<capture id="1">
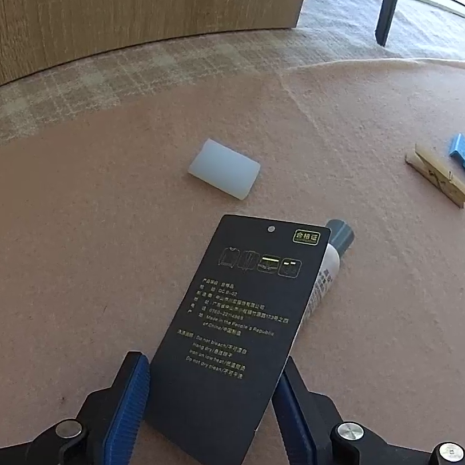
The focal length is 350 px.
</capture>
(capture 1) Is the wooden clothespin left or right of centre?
Right
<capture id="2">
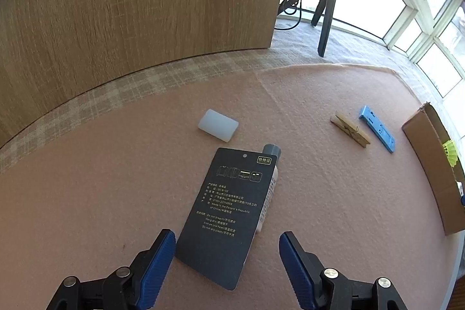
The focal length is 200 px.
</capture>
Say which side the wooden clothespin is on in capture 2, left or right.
Right
